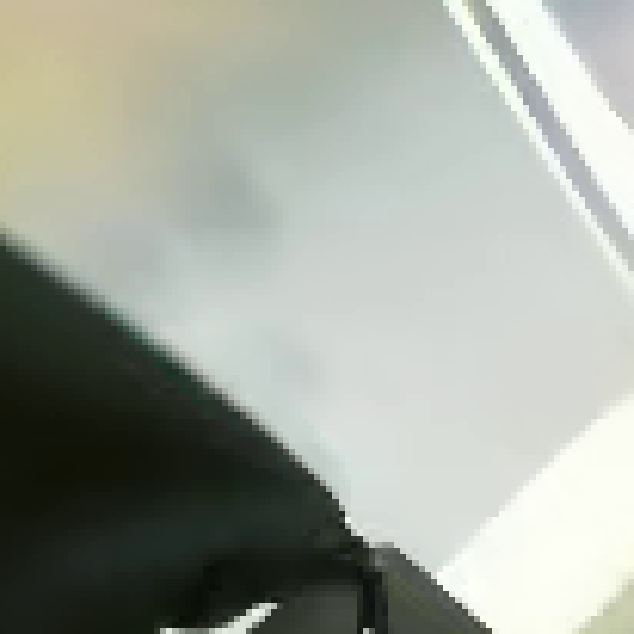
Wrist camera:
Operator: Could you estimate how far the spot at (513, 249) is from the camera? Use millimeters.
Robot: 511
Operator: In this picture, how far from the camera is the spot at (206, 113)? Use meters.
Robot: 0.475
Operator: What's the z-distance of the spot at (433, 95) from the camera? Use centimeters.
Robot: 51.1
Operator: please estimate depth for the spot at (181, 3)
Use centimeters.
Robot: 47.7
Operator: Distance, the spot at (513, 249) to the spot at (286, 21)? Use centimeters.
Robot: 11.0
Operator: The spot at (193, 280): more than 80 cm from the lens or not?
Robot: no
